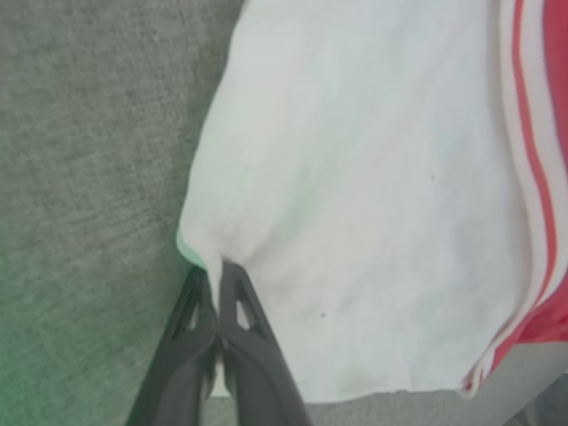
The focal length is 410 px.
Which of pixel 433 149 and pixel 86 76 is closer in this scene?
pixel 86 76

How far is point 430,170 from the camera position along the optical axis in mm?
126

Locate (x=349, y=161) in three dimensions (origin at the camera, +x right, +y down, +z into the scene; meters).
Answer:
(0.016, -0.013, 0.108)

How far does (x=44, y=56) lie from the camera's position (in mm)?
61

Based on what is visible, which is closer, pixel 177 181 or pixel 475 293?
pixel 177 181

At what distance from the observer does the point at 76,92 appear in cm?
6.5

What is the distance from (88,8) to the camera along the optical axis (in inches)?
2.47

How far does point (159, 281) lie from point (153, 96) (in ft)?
0.126

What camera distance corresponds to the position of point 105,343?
0.263 ft

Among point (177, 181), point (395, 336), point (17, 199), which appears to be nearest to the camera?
point (17, 199)

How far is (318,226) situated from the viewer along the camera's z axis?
0.353ft

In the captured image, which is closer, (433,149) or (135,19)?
(135,19)

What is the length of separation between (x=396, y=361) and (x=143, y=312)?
3.60 inches

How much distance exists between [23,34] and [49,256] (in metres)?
0.037

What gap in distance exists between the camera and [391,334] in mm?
136

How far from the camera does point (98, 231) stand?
7.3cm

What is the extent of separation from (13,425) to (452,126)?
0.129 metres

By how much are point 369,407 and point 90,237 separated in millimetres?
129

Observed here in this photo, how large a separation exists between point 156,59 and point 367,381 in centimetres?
11.5

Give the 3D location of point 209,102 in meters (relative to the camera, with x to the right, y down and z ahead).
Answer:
(-0.016, -0.023, 0.084)

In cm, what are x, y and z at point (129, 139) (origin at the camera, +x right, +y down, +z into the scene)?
(-2.9, -1.4, 7.4)

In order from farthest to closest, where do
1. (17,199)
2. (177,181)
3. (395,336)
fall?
(395,336)
(177,181)
(17,199)

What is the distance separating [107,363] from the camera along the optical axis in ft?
0.267
